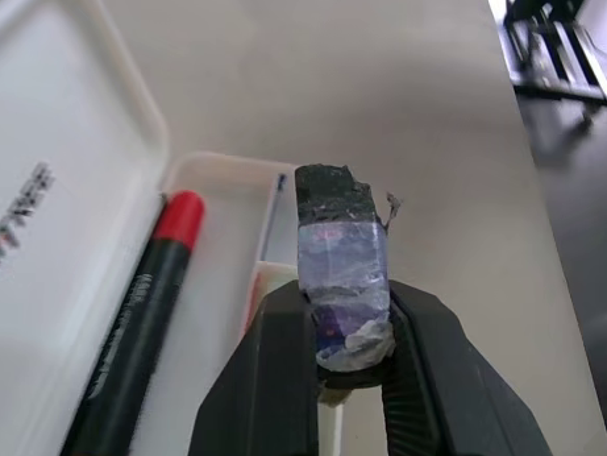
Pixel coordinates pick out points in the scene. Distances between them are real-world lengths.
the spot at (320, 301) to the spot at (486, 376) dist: 2.8 cm.
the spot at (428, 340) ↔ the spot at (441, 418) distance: 1.3 cm.
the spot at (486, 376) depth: 6.8 cm.
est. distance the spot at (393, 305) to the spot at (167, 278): 14.6 cm.
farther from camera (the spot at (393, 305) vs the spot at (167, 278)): The spot at (167, 278).
